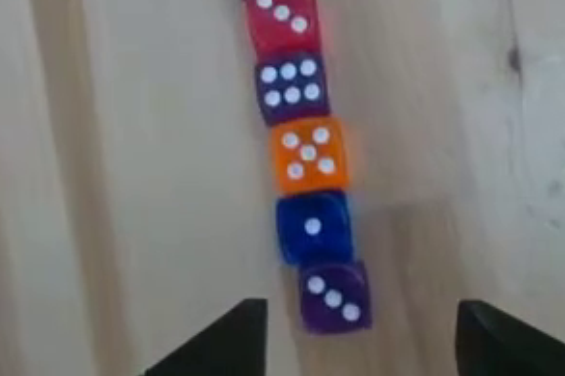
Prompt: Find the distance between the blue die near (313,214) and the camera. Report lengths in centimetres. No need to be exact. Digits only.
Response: 12

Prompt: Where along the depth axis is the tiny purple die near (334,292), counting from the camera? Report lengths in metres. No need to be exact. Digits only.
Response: 0.12

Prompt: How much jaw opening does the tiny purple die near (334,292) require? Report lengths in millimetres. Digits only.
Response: 13

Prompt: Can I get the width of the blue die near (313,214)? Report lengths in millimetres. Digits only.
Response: 14

